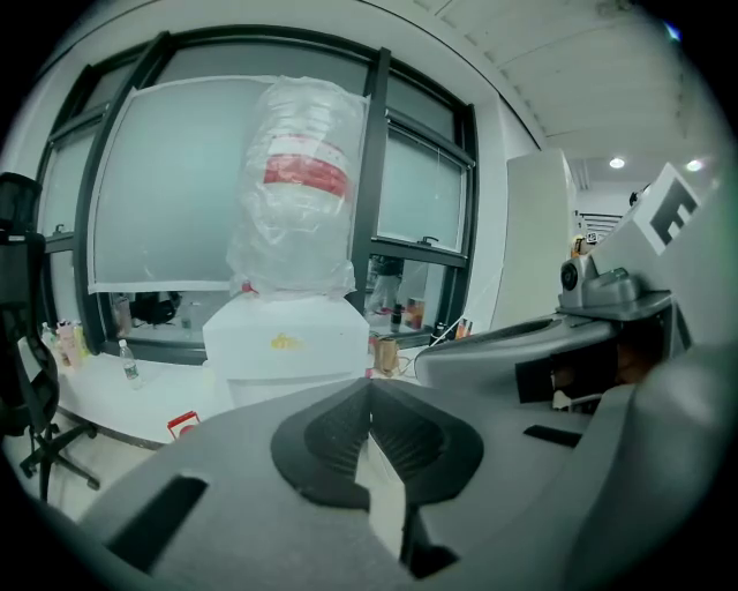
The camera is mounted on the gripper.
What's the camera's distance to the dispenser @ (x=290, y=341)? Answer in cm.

about 27.1 centimeters

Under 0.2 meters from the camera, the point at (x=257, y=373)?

no

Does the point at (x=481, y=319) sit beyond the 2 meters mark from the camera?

no

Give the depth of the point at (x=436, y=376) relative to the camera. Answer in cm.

about 8.8 centimeters

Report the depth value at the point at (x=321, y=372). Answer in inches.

about 12.0 inches

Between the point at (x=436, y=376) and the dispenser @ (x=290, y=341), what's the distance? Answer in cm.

about 25.3 centimeters

